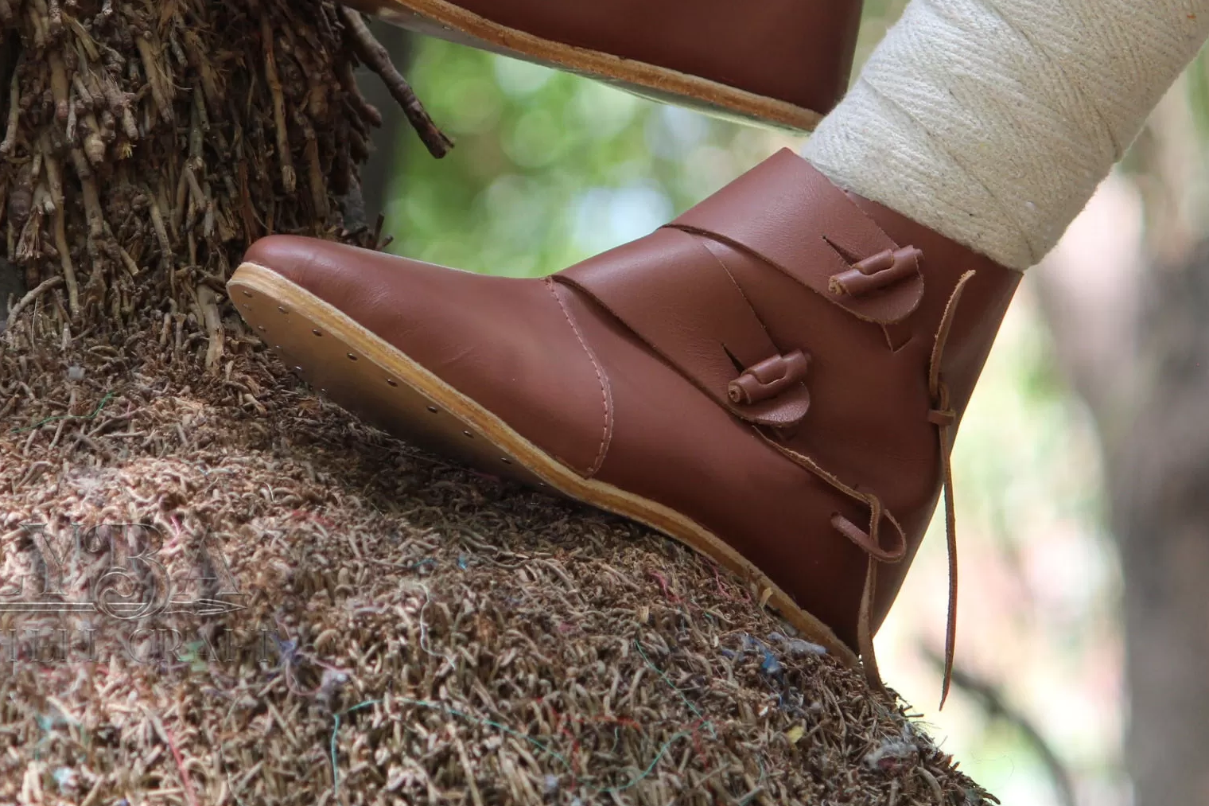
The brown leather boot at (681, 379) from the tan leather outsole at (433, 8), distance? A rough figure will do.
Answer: About 17 centimetres
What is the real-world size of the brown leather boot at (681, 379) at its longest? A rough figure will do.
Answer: About 27 centimetres
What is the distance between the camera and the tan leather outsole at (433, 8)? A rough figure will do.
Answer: About 107 centimetres
